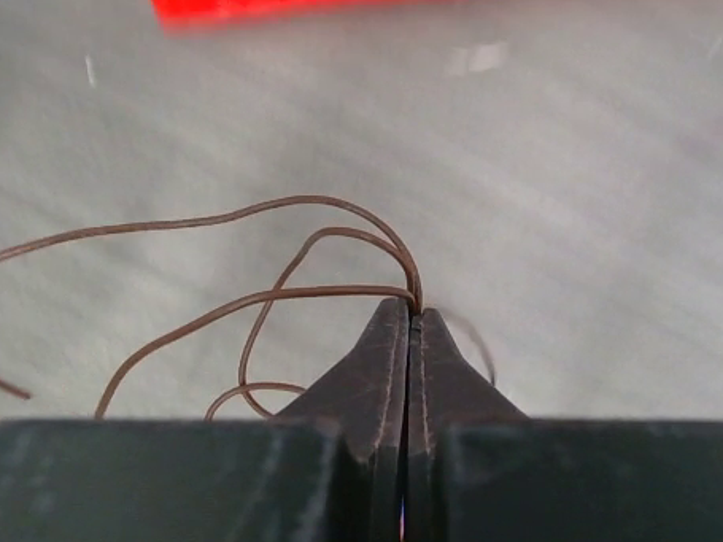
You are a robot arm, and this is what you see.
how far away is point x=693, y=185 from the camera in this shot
26.1 centimetres
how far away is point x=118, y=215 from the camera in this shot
25.1 centimetres
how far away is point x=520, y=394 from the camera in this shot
26.0 centimetres
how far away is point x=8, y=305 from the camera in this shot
25.0 centimetres
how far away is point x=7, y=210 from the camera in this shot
24.9 centimetres
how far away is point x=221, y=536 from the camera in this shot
3.2 centimetres
